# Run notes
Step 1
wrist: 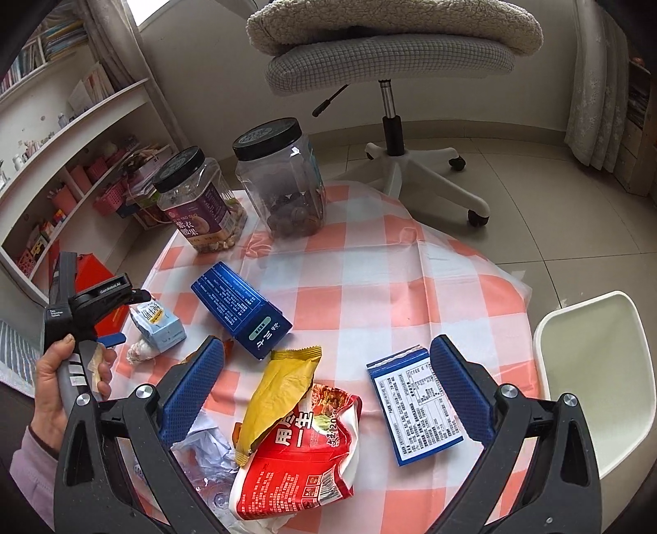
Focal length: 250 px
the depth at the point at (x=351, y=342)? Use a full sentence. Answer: By my estimate, the point at (x=351, y=342) is 25.8 centimetres from the camera.
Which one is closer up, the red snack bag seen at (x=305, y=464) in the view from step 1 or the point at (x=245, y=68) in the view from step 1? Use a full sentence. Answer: Between the red snack bag seen at (x=305, y=464) in the view from step 1 and the point at (x=245, y=68) in the view from step 1, the one that comes first in depth is the red snack bag seen at (x=305, y=464) in the view from step 1.
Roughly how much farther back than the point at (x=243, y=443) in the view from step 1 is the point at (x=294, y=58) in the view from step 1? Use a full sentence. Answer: The offset in depth of the point at (x=294, y=58) in the view from step 1 relative to the point at (x=243, y=443) in the view from step 1 is 12.0 centimetres.
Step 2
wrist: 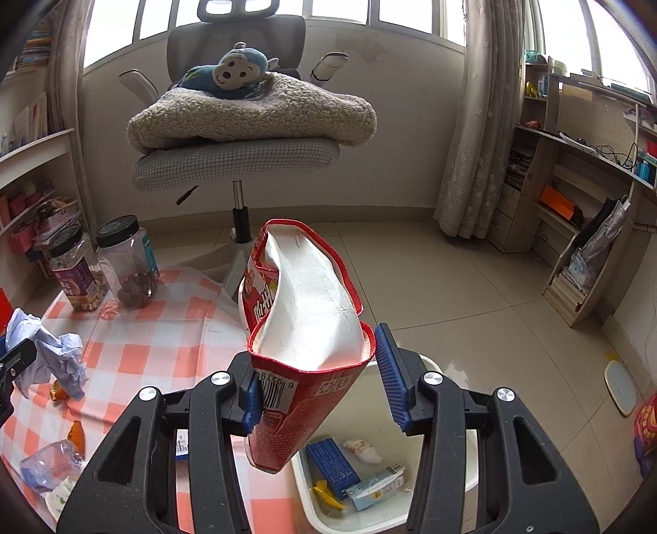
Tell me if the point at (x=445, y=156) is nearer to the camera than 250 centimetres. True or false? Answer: True.
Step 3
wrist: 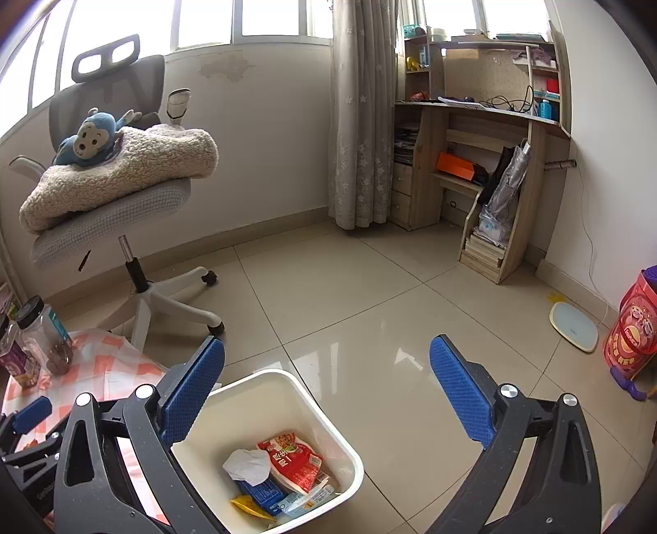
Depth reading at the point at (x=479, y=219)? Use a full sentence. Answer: Along the camera's viewing axis, the point at (x=479, y=219) is 98.8 centimetres out.
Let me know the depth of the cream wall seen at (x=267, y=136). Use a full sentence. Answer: From where the picture was taken, the cream wall seen at (x=267, y=136) is about 112.8 centimetres away.
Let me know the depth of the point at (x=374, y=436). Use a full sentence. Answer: The picture puts the point at (x=374, y=436) at a depth of 48.9 centimetres.
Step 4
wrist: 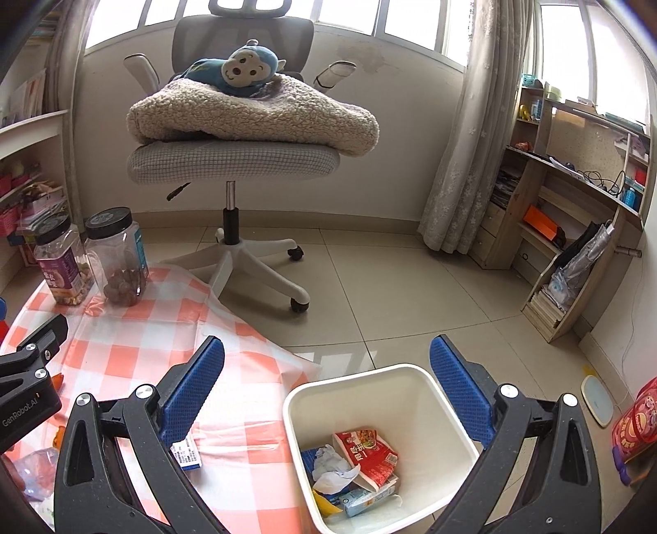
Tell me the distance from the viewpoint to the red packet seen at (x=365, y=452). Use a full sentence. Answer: Looking through the camera, the red packet seen at (x=365, y=452) is about 39.7 centimetres away.
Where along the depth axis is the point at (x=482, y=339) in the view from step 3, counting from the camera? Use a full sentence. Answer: The point at (x=482, y=339) in the view from step 3 is at a depth of 69.5 centimetres.
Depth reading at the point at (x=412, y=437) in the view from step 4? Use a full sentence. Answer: The z-distance from the camera to the point at (x=412, y=437) in the view from step 4 is 35.2 centimetres.
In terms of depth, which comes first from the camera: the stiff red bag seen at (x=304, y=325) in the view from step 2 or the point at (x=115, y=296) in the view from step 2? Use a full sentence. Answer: In the comparison between the stiff red bag seen at (x=304, y=325) in the view from step 2 and the point at (x=115, y=296) in the view from step 2, the closer to the camera is the stiff red bag seen at (x=304, y=325) in the view from step 2.
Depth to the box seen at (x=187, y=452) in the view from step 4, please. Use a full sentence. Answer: Looking through the camera, the box seen at (x=187, y=452) in the view from step 4 is about 18.1 centimetres away.
